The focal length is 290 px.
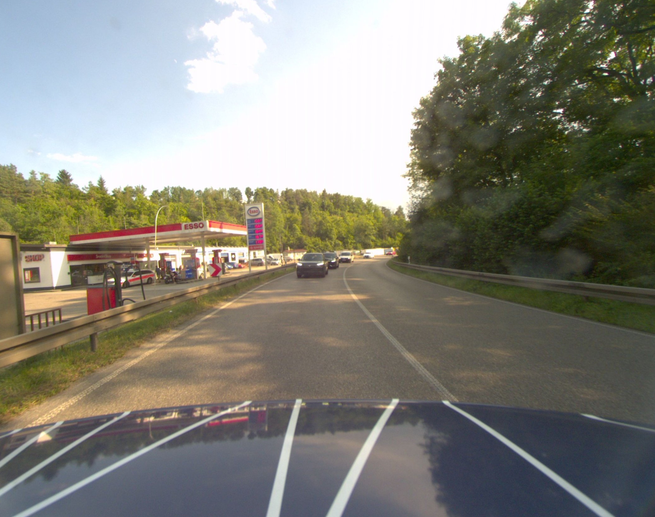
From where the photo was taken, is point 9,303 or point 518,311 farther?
point 518,311

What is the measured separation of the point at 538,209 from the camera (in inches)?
460

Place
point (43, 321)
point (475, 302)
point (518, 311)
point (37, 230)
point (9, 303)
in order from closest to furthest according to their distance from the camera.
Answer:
point (9, 303) → point (43, 321) → point (518, 311) → point (475, 302) → point (37, 230)

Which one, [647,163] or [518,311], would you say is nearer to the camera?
[518,311]

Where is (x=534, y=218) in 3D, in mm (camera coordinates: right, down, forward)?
(7863, -1560, 11939)

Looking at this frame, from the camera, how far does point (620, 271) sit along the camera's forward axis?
860cm

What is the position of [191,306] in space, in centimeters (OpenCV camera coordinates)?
(-402, 142, 799)

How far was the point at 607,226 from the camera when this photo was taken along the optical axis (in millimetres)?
9362

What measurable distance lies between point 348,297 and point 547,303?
5.68m

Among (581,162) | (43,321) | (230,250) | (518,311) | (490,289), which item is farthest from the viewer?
(230,250)

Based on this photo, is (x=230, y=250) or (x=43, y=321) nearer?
(x=43, y=321)

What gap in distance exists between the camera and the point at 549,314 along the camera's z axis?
7.99 meters

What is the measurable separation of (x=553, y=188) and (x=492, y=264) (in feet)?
13.3

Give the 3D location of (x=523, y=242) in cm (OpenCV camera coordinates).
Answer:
(737, -61, 1176)

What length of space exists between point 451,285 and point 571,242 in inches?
170

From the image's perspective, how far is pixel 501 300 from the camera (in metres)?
9.81

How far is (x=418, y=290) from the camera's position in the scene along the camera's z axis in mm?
12825

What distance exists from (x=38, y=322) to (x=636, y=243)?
54.4 ft

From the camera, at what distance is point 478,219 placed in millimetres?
16574

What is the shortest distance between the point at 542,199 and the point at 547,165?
4.87 ft

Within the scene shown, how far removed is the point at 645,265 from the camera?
831 cm

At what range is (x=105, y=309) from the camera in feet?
30.7

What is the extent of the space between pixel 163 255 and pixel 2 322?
106 feet
